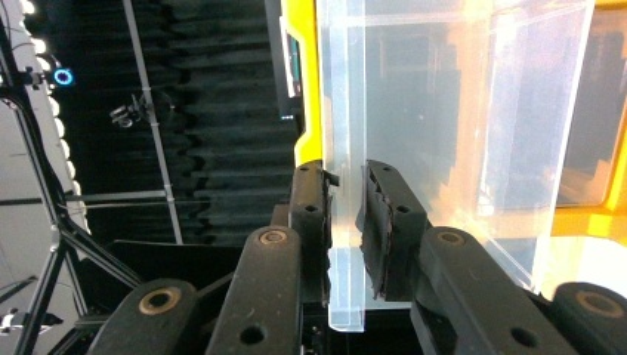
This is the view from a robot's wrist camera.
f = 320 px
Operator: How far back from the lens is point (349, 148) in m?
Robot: 0.10 meters
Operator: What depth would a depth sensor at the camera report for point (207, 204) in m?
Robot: 2.30 meters
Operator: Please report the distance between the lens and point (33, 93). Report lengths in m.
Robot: 1.31 meters
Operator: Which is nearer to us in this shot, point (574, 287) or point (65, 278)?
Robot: Point (574, 287)
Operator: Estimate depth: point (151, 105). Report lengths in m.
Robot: 2.11 meters
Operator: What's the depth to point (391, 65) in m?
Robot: 0.17 meters
